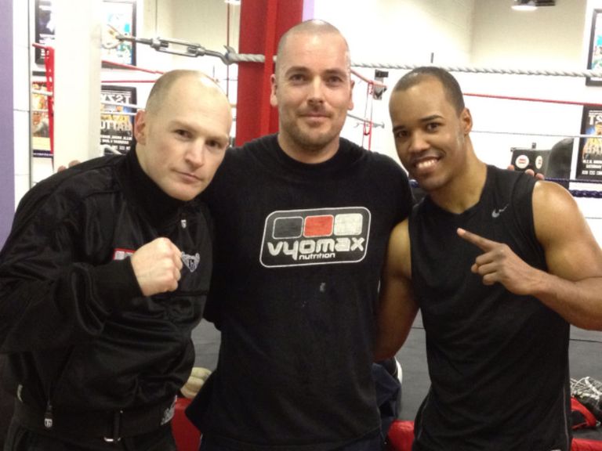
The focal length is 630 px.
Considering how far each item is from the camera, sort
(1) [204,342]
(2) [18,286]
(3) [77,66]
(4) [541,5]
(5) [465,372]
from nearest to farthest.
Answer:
(2) [18,286] < (5) [465,372] < (3) [77,66] < (1) [204,342] < (4) [541,5]

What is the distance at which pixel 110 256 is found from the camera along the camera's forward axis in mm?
1057

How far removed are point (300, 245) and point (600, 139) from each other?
23.4 ft

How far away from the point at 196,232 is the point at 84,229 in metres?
0.23

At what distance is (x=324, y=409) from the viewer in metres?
1.27

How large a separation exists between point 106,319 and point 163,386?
0.65 ft

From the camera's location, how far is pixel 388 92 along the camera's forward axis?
7.20 metres

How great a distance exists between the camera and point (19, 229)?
3.26 ft

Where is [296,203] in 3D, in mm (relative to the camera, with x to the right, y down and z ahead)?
(-9, -44, 1289)

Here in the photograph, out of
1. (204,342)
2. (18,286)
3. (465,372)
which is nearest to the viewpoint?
(18,286)

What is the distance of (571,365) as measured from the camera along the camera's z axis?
8.00 ft

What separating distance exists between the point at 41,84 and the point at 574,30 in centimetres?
650

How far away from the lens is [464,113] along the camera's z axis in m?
1.38

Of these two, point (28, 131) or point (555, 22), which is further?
point (555, 22)

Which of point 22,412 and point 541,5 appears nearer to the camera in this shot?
point 22,412

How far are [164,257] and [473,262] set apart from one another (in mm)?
662

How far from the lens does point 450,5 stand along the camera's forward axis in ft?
26.5

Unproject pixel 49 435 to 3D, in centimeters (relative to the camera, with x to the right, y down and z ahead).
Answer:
(-42, 35, 106)

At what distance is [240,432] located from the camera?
1.27 meters

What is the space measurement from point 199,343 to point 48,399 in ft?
4.64

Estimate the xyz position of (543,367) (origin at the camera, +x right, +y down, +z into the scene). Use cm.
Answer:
(49, 29, 126)

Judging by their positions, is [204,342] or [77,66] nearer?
[77,66]

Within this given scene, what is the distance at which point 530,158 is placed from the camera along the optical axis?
5.70m
